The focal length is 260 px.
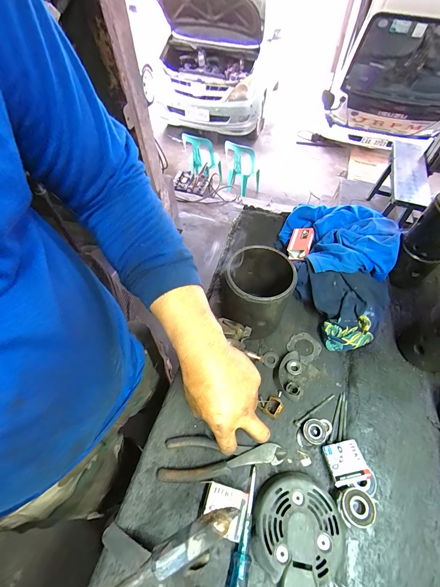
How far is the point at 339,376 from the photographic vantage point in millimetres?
418

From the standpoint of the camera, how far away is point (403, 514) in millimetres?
305

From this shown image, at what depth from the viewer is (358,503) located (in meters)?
0.299

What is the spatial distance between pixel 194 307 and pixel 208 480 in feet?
0.773

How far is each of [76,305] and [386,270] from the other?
0.511m

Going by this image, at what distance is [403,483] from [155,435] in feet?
1.181

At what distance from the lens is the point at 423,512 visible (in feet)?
1.002

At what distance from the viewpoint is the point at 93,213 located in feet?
1.012

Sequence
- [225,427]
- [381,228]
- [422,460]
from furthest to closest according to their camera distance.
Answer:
[381,228] → [422,460] → [225,427]

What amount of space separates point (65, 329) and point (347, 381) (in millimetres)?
413

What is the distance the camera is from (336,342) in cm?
43.4

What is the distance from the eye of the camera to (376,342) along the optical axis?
0.448 m

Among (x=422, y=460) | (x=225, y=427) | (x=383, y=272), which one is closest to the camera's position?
(x=225, y=427)

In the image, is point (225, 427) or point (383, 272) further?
point (383, 272)

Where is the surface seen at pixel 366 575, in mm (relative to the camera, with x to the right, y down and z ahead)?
(177, 342, 274)

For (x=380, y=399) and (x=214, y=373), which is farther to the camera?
(x=380, y=399)

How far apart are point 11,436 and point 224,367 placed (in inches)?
7.62

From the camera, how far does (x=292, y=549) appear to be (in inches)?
10.74

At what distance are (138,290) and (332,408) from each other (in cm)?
34.3

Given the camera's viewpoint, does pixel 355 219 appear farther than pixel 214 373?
Yes

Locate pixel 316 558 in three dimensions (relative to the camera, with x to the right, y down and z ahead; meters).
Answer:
(0.112, 0.307, 0.268)

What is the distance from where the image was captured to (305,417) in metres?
0.376

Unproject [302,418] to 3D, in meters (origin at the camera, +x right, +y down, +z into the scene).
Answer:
(0.129, 0.196, 0.376)
